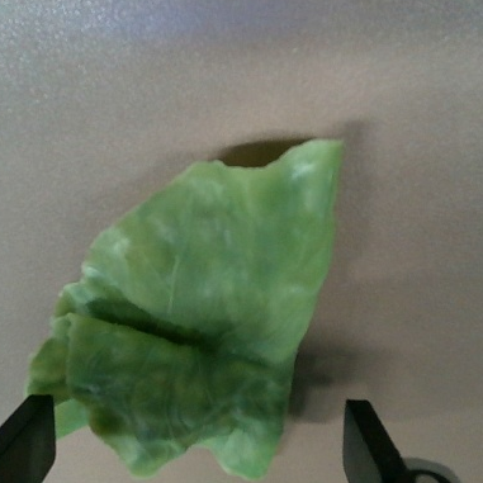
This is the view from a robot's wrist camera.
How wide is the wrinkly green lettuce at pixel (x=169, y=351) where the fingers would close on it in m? 0.061
